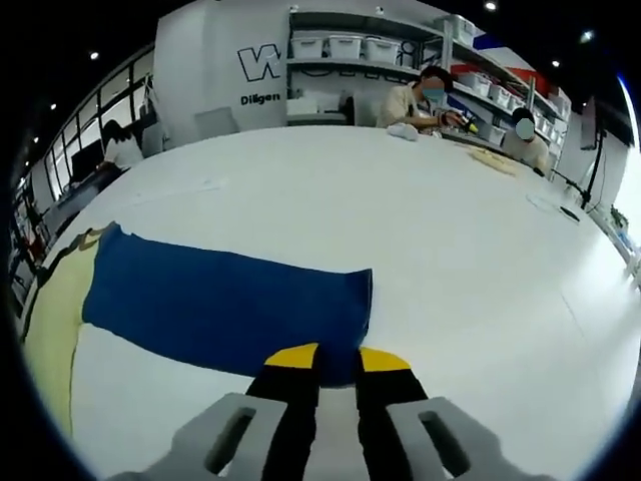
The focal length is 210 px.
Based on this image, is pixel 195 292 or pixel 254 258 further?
pixel 254 258

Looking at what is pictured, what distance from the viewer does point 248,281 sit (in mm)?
157

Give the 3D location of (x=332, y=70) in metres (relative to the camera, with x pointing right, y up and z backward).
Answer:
(-0.001, 1.973, -1.683)

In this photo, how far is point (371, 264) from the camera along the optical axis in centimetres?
17.8

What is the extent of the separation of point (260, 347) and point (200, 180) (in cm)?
35.3

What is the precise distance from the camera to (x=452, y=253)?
19.2 cm

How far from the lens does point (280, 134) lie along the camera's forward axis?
24.25 inches

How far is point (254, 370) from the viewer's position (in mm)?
106

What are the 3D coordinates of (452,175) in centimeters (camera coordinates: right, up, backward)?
(25.5, 16.0, -37.7)

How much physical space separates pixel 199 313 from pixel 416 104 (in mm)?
1432

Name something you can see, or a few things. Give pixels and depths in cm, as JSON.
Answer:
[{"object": "blue sleeve", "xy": [225, 306], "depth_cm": 13.8}]

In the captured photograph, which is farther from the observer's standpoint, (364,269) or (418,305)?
(364,269)

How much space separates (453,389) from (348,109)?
2.04m

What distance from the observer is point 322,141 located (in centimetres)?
52.1

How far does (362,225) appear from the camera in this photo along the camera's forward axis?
221 mm

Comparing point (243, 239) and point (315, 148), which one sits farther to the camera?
point (315, 148)

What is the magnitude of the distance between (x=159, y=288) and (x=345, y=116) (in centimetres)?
189.8

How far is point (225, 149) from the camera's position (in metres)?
0.50
